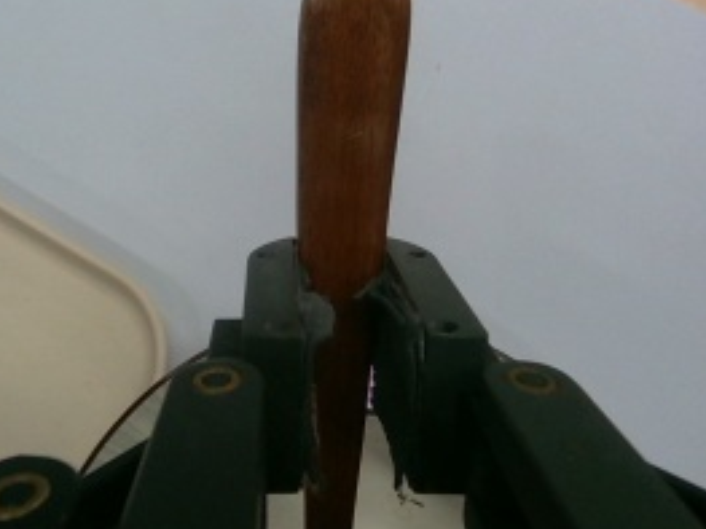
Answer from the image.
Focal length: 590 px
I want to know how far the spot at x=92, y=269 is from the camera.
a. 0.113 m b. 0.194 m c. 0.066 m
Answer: b
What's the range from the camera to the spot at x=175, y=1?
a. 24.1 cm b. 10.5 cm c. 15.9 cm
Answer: a
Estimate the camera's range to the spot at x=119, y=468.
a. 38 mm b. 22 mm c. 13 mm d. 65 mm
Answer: d
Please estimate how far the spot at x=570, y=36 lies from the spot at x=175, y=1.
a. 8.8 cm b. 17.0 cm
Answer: b
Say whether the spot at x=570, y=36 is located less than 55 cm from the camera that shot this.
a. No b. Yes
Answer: b
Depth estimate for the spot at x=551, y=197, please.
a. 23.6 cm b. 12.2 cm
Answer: a
